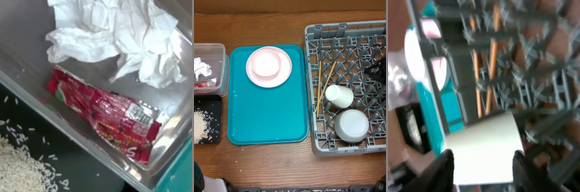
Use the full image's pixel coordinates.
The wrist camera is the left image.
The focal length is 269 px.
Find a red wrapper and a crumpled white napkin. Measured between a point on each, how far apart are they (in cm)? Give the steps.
Red wrapper: at (107, 116), depth ≈ 29.8 cm
Crumpled white napkin: at (114, 29), depth ≈ 26.2 cm
Gap across the image ≈ 8.6 cm
Depth gap = 29.8 − 26.2 = 3.6 cm
Total distance = √(gap across the image² + depth gap²) = √(8.6² + 3.6²) = 9.3 cm
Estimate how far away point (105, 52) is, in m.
0.275
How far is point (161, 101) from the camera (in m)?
0.326
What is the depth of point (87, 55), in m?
0.277
